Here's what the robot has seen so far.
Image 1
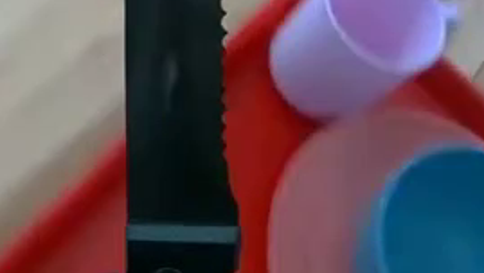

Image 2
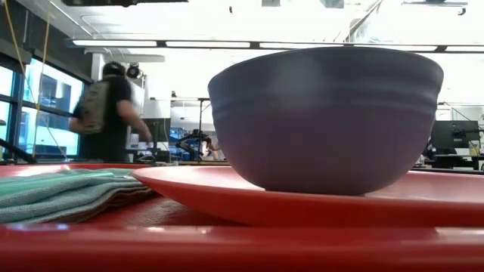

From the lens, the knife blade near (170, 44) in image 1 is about 0.100 m away.
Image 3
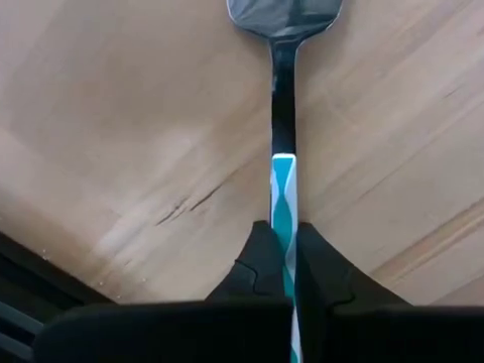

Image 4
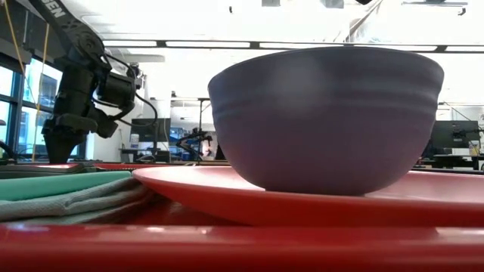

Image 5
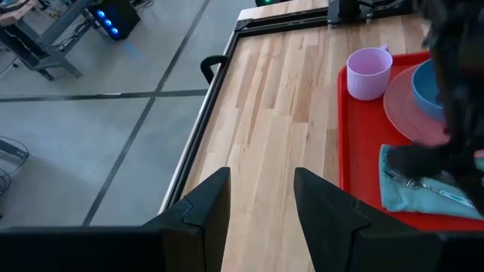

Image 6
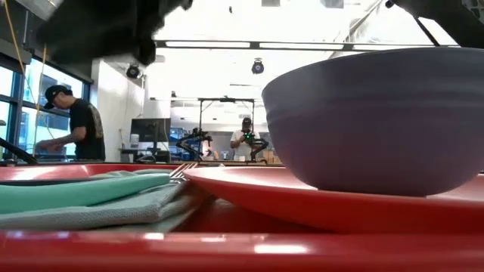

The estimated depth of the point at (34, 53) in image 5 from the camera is 2.941 m.
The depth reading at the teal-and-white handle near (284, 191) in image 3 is 0.088 m.
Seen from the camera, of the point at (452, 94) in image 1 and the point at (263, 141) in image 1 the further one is the point at (452, 94) in image 1.
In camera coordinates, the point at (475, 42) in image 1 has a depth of 0.576 m.
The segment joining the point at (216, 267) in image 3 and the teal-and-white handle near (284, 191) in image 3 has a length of 0.038 m.
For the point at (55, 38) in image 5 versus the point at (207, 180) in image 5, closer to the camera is the point at (207, 180) in image 5.
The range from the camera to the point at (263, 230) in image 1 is 0.403 m.
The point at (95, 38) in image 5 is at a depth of 3.563 m.
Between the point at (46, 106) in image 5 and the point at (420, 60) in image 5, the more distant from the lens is the point at (46, 106) in image 5.
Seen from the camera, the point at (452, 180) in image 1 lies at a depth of 0.425 m.
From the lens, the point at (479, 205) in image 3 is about 0.093 m away.
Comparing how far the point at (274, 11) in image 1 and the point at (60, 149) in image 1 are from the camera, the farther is the point at (274, 11) in image 1.
